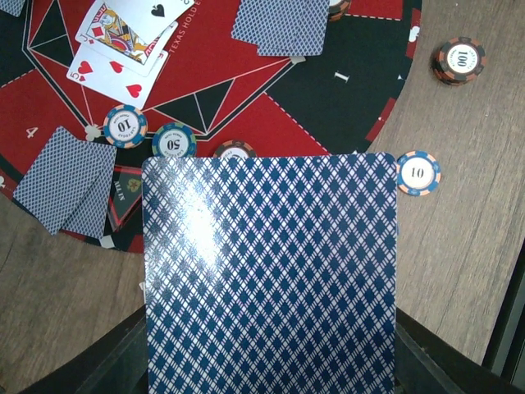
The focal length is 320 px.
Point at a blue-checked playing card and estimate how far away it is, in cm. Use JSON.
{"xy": [271, 252], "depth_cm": 7.4}
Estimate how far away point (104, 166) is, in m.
0.287
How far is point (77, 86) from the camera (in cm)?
30.9
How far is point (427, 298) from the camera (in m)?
0.280
